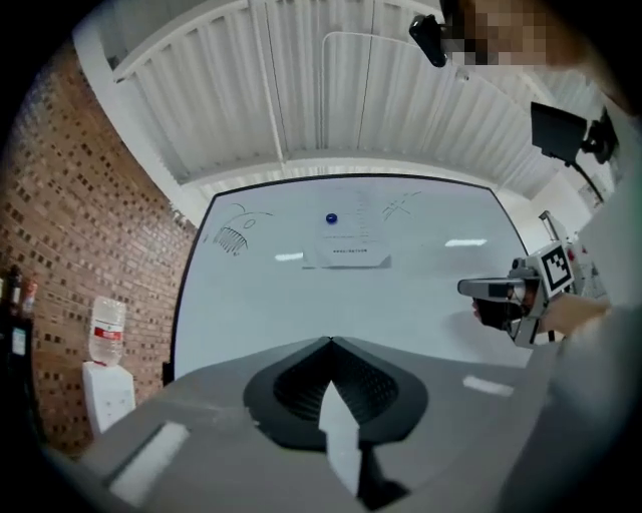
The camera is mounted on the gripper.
Operator: How far back from the lens is the spot at (326, 155)? A rough figure will do.
Robot: roughly 51 in
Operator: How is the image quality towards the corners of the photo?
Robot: The corners are dark and black because of the round wide-angle lens view.
Operator: How far do you reckon the paper located at (349, 246) is from the spot at (276, 282)? A rough figure will do.
Robot: roughly 7 in
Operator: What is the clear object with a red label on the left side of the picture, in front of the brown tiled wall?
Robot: A plastic bottle
Operator: Kindly provide the distance between the spot at (326, 155) and the spot at (405, 301). A rough figure will do.
Robot: roughly 58 in
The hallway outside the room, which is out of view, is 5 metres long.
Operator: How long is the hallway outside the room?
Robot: 5 metres
Operator: distance from camera to the paper located at (349, 246)? A rough figure will do.
Robot: roughly 14 in
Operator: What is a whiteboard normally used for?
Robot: Writing and drawing with erasable markers
